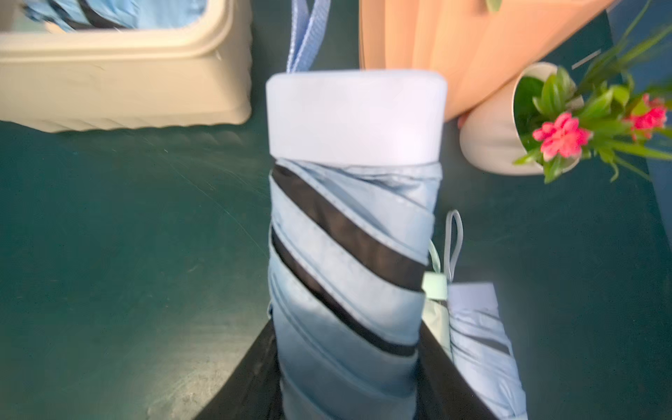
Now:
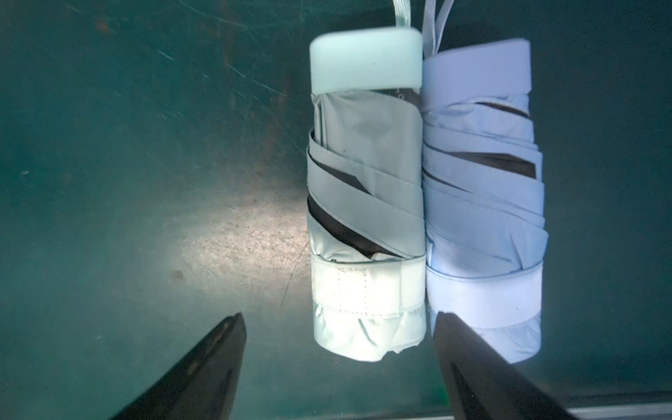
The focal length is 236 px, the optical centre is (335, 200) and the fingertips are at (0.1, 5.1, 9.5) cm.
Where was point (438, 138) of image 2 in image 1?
[458, 326]
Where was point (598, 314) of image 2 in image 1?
out of view
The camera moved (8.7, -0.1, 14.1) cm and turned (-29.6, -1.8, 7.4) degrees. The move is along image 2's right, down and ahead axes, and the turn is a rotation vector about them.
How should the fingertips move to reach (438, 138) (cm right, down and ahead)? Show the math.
Same point in image 1: (458, 326)
Lens distortion: small, but non-square pixels can throw off triangulation
Estimated depth ~ 11.9 cm
Right of the camera ~ 5.2 cm
Down from the camera ~ -2.9 cm
From the fingertips = (right, down, depth) - fingertips = (5.2, -2.9, 11.9) - (0.1, 5.1, 9.5) = (5.1, -8.0, 2.4) cm
Is that point where the fingertips would close? no
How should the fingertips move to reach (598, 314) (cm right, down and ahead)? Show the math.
Same point in image 1: out of view, so can't triangulate
Estimated depth ~ 17.6 cm
Right of the camera ~ 19.7 cm
Down from the camera ~ 8.1 cm
From the fingertips = (right, down, depth) - fingertips = (19.7, 8.1, 17.6) - (0.1, 5.1, 9.5) = (19.6, 3.0, 8.1) cm
Is that point where the fingertips would close? no
